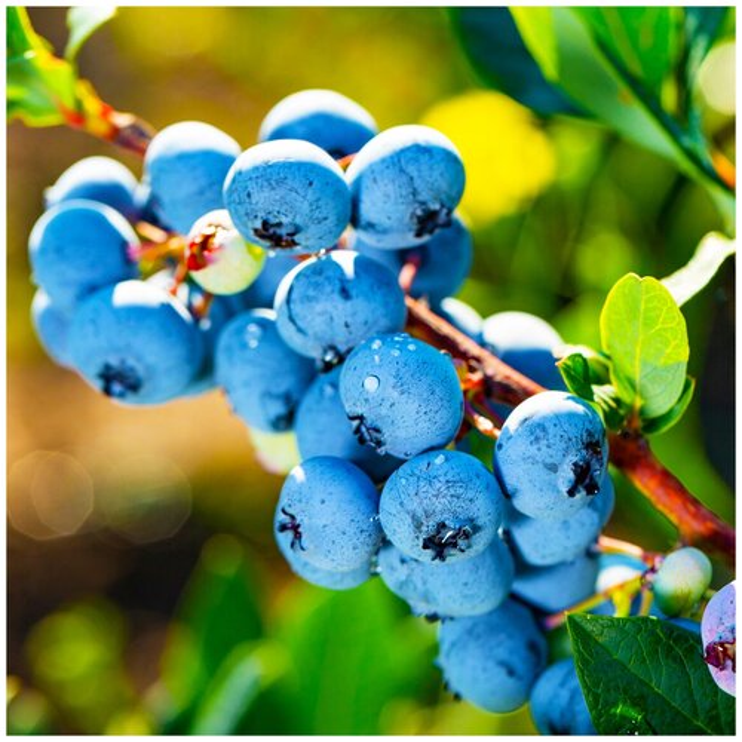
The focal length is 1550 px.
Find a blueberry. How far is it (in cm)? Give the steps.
Location: (135, 343)
Edges: (73, 316), (198, 371)
Size in the image = √((198 - 73)² + (371 - 316)²) = 137 px
Real size ≈ 1.7 cm
Depth = focal length · real size / size in the image = 1550 · 1.7 / 137 = 19.2 cm
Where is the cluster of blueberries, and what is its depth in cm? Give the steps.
Location: (345, 370)
Edges: (149, 150), (588, 726)
Size in the image = √((588 - 149)² + (726 - 150)²) = 724 px
Real size ≈ 8.3 cm
Depth = focal length · real size / size in the image = 1550 · 8.3 / 724 = 17.8 cm
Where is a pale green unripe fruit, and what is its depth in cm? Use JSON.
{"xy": [221, 255], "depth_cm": 17.7}
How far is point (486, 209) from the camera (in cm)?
28.1
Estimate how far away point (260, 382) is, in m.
0.188
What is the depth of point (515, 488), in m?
0.164
